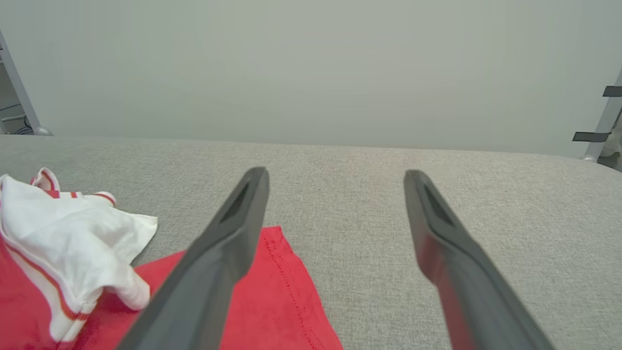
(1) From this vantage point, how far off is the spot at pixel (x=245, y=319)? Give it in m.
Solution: 0.210 meters, roughly.
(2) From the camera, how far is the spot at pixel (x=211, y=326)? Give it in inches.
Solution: It's about 2.7 inches away.
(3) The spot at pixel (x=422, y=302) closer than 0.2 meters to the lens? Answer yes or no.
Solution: No.
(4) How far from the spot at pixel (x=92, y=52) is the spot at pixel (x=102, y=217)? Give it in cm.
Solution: Roughly 56.7 centimeters.
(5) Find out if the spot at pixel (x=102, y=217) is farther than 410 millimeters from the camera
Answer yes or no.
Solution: No.
